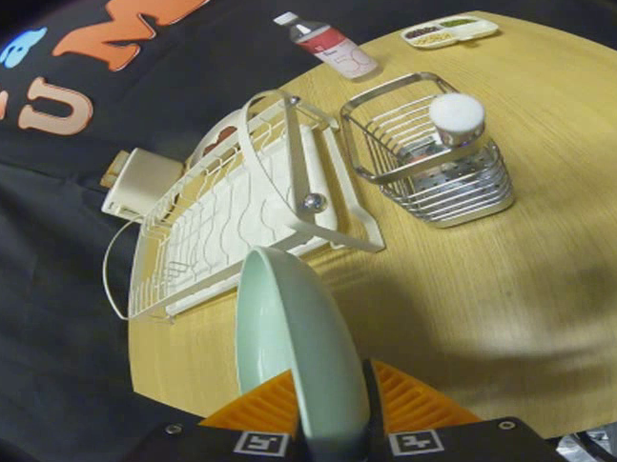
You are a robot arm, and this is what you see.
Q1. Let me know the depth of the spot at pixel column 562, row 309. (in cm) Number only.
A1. 15.2

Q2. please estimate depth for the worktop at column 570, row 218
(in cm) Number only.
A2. 16.3

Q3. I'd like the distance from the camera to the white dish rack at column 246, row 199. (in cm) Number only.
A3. 42.1

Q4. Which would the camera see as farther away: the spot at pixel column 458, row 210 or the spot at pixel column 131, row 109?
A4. spot at pixel column 131, row 109

